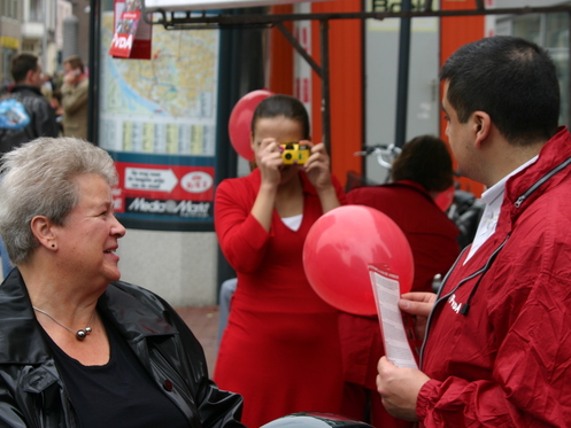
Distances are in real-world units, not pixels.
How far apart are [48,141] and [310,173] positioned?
4.30 feet

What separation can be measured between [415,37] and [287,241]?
28.3 ft

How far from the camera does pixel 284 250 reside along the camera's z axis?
3559mm

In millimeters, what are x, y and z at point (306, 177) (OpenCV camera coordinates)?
(93, -165, 3798)

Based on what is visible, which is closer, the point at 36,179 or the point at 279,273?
the point at 36,179

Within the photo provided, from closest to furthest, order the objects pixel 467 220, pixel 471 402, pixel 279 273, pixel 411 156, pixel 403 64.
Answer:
pixel 471 402, pixel 279 273, pixel 411 156, pixel 403 64, pixel 467 220

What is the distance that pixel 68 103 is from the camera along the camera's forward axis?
35.8 ft

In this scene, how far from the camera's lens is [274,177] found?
3.49m

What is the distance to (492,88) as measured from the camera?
2.20m

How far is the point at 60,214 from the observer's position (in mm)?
2526

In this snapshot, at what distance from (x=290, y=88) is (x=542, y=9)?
5126 millimetres

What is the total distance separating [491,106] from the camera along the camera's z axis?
7.23 ft

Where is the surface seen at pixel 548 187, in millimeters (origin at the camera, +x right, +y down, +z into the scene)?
(653, -66, 2086)

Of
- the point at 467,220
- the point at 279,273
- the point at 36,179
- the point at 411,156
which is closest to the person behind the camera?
the point at 36,179

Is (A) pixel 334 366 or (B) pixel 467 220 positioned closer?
(A) pixel 334 366

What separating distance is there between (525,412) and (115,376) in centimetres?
119

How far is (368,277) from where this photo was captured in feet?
9.82

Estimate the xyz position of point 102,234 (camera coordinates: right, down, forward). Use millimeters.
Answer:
(-554, 63, 2579)

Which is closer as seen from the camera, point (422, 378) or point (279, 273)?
point (422, 378)

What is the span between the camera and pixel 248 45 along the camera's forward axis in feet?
25.4

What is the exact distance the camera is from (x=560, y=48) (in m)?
13.8

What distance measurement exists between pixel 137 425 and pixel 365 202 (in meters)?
2.00

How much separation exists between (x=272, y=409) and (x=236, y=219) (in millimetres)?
808
